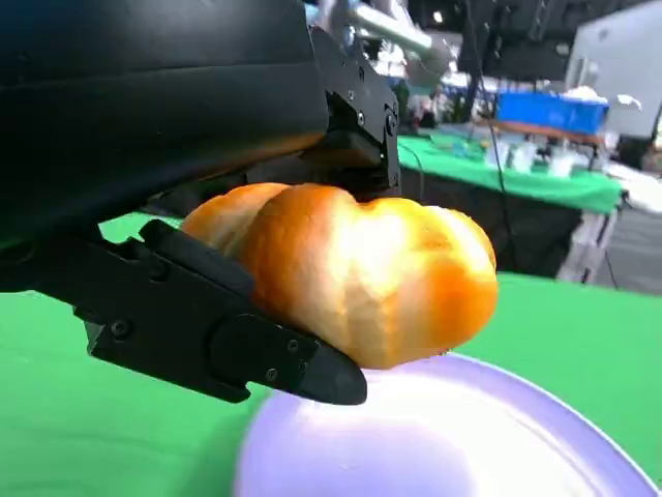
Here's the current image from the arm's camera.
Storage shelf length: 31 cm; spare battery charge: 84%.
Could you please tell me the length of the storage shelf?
The storage shelf is 31 cm long.

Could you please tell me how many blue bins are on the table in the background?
Just one.

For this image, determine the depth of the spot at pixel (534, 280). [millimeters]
504

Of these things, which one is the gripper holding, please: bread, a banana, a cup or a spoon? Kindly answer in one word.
Bread

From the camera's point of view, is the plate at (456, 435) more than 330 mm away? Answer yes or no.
No

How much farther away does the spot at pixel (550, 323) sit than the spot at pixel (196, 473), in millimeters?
197

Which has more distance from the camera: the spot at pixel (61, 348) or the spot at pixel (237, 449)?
spot at pixel (61, 348)

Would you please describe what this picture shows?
A black robotic gripper holds a golden-brown piece of bread above a pale purple plate on a green surface, with a cluttered workspace blurred in the background.

